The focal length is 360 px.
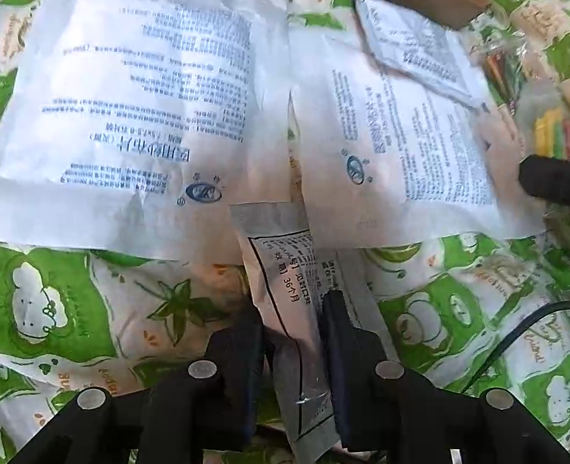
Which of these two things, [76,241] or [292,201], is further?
[292,201]

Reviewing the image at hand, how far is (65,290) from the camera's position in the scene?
0.097m

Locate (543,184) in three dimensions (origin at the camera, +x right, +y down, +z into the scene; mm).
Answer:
(112, -19, 127)

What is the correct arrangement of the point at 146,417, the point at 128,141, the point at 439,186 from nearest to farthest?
the point at 146,417
the point at 128,141
the point at 439,186

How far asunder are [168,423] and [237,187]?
0.260ft

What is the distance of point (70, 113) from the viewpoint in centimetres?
10.3

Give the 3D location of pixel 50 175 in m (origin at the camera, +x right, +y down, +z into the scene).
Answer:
(-0.076, -0.017, 0.099)

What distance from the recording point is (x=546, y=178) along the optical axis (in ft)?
0.412

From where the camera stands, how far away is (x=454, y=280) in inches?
5.69

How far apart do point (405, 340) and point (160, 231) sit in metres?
0.095

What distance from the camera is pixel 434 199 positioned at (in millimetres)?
150

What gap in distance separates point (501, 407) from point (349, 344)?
4.2cm

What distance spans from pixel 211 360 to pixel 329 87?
4.55 inches

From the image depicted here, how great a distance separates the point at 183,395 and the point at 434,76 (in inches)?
7.09

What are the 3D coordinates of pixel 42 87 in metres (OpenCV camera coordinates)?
(-0.086, -0.050, 0.101)

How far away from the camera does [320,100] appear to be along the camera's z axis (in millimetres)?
140

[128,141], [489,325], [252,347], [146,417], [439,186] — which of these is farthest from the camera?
[439,186]

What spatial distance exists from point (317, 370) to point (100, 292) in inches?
2.75

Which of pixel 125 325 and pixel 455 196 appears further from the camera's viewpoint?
pixel 455 196

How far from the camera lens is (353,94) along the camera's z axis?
147 millimetres

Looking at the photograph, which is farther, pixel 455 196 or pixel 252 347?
pixel 455 196

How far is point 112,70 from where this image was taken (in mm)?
111

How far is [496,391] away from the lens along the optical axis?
0.221ft
